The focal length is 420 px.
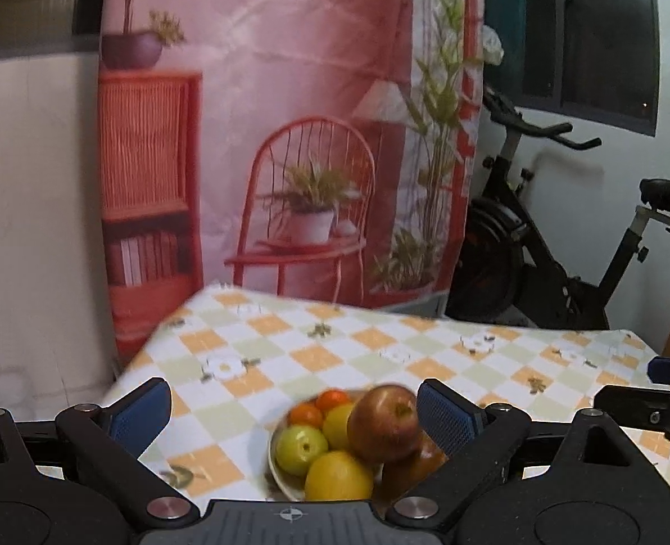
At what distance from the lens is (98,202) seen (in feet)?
3.162

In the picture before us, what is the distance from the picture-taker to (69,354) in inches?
40.66

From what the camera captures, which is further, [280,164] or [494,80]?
[494,80]

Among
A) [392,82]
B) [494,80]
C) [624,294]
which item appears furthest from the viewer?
[494,80]

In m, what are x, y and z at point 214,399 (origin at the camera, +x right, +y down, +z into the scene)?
(-0.133, 0.142, 0.443)

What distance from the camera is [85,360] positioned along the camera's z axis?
42.15 inches

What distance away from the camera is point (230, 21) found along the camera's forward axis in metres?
0.762

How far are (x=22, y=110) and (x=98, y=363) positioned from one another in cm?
76.1

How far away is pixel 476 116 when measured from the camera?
1.385 meters

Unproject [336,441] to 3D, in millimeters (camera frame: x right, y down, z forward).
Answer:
(4, 147, 348)

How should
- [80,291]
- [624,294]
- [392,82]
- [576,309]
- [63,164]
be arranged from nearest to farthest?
1. [63,164]
2. [80,291]
3. [392,82]
4. [576,309]
5. [624,294]

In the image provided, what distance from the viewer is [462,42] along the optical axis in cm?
123.4

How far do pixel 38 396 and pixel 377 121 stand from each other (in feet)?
4.225

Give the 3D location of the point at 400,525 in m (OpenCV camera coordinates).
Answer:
(0.011, 0.039, 0.057)

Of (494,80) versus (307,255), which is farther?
(494,80)

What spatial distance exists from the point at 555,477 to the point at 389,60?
1.191 m

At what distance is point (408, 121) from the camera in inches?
46.94

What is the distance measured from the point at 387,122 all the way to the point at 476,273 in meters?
0.746

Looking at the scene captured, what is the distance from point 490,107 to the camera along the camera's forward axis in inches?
53.86

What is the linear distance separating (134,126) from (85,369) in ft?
2.534

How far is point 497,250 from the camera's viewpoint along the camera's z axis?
1.506 metres

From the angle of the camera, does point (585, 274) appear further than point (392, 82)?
Yes

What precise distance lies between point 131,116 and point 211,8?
0.938 feet
